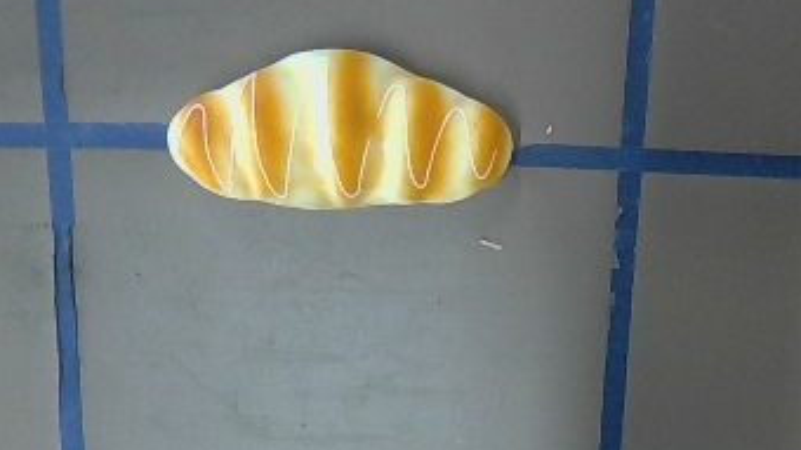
From one end to the other, the toy bread roll is roughly 5.2 inches.
Looking through the camera, the toy bread roll is about 16.5 inches away.
The real width of the toy bread roll is roughly 2.4 inches.
